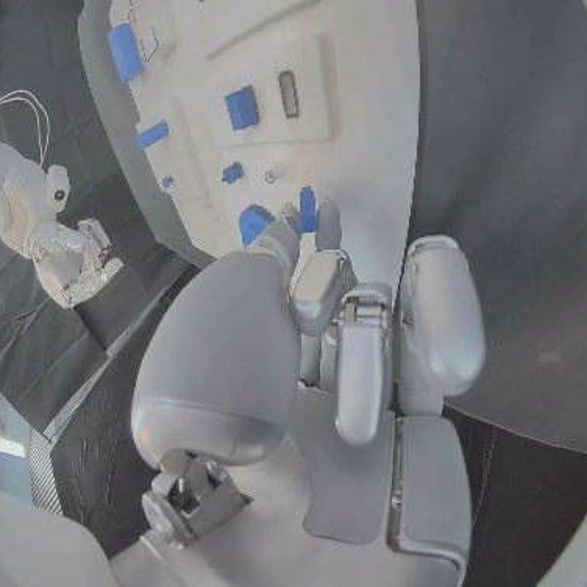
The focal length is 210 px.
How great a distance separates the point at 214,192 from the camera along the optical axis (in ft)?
0.79

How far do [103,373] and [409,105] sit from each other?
1420 millimetres

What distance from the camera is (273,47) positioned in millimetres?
94

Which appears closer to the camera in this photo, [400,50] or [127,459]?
[400,50]

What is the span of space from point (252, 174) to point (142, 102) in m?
0.23

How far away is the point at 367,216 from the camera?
0.14m

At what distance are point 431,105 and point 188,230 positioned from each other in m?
0.41

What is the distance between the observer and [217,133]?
166 millimetres

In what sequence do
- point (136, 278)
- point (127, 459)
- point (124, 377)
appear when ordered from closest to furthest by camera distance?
point (127, 459), point (124, 377), point (136, 278)

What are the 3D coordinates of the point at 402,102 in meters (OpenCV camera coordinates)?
(0.058, -0.078, 0.084)

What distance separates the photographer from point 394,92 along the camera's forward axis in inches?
3.27

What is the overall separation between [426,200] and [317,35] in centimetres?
10.0

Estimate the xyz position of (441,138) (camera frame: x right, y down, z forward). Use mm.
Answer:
(81, -64, 86)

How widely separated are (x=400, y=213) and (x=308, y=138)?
0.233 feet

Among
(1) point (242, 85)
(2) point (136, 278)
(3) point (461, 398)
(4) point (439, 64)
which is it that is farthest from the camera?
(2) point (136, 278)

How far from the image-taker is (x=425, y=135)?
9.0 cm

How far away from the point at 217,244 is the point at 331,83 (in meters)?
0.27

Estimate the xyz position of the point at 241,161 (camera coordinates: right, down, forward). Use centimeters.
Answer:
(-4.9, -9.9, 18.0)

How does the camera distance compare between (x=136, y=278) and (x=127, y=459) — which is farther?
(x=136, y=278)

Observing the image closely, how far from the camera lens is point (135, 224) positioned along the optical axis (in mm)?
1007

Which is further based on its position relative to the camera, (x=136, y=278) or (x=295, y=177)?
(x=136, y=278)

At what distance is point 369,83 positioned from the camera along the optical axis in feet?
0.28

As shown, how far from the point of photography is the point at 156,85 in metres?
0.17
